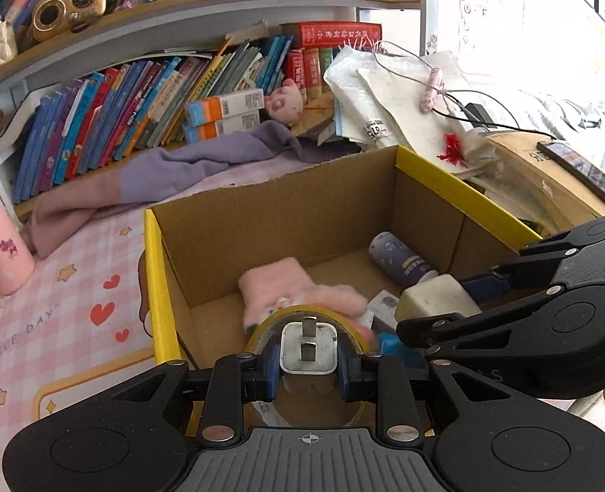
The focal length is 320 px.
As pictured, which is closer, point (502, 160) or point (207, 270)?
point (207, 270)

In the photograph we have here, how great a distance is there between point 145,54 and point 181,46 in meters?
0.123

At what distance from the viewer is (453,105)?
1.435 ft

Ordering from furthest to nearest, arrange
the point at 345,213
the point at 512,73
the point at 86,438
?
1. the point at 512,73
2. the point at 345,213
3. the point at 86,438

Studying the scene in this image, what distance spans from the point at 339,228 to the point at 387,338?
0.394 ft

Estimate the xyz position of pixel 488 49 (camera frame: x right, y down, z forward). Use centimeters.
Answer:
(73.6, -81.3, 92.9)

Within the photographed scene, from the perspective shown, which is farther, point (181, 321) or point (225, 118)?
point (225, 118)

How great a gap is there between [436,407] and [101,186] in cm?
50.7

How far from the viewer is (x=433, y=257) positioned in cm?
27.7

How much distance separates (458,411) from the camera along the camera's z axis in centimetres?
6.1

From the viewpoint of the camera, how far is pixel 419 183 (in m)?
0.267

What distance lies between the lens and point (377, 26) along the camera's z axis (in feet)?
1.959

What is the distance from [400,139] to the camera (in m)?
0.407

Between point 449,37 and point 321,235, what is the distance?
41.11 inches

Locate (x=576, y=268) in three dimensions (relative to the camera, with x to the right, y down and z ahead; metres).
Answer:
(0.123, 0.008, 0.102)

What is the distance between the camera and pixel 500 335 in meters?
0.096

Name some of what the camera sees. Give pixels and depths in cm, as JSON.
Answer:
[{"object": "white plug", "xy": [309, 349], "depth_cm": 12.1}, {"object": "counter", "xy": [58, 311], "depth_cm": 28.7}]

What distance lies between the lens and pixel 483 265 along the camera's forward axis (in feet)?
0.725
